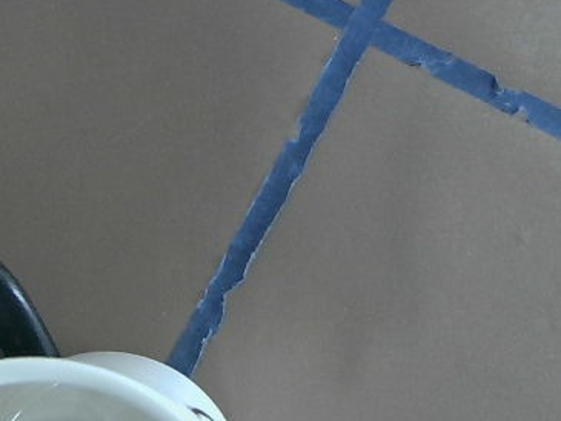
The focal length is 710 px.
The distance between the lens and pixel 292,20 is 24.6 centimetres.
Looking through the camera, pixel 174,334 is about 23.2 centimetres away.
Judging by eye, pixel 491,232 is 24.1 centimetres from the camera.
A straight line from pixel 491,232 to pixel 292,20 would be 9.8 centimetres long.
distance from pixel 174,334 to pixel 554,329 is roughly 12.4 centimetres
Pixel 331,407 lies at roughly 23.2 centimetres from the camera.
From pixel 331,407 to pixel 71,340 it is 8.7 centimetres.
